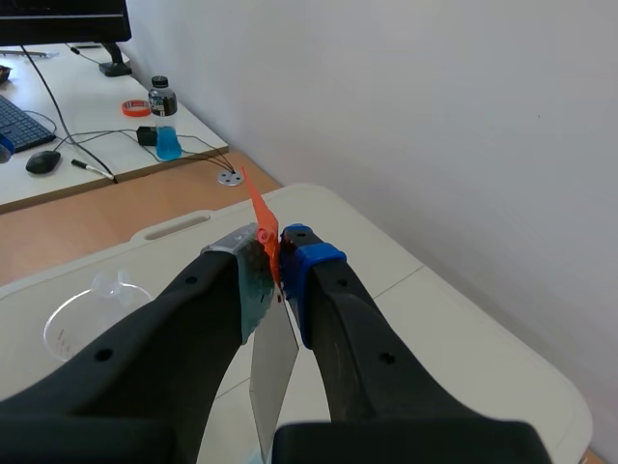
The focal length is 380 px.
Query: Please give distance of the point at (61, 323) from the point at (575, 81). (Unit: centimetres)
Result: About 63 cm
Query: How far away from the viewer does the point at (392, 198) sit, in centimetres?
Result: About 76 cm
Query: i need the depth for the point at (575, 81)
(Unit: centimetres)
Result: About 46 cm
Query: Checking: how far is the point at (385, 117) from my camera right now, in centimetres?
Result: About 70 cm
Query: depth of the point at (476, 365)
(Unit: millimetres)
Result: About 451 mm
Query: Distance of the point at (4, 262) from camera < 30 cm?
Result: No
